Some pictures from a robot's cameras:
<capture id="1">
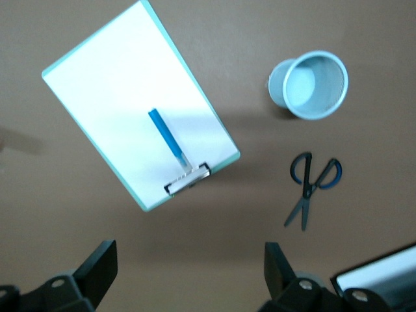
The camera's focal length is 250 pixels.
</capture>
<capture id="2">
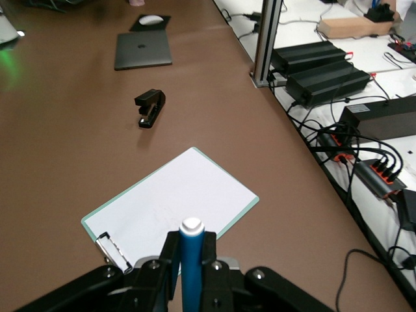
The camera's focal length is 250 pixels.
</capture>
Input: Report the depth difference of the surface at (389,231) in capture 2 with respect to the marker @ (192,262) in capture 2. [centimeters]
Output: 35.6 cm.
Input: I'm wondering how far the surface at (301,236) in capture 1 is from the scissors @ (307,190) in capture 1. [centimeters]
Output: 10.5 cm.
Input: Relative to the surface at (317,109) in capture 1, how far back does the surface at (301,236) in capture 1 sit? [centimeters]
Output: 13.7 cm.
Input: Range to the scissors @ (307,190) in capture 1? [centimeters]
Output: 48.8 cm.
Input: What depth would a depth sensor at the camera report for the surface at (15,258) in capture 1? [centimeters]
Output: 53.5 cm.
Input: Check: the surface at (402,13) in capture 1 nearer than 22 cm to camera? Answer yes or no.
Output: No.
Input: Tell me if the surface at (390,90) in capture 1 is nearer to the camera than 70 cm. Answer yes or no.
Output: Yes.
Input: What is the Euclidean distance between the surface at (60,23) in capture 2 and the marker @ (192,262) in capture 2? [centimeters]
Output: 147.1 cm.
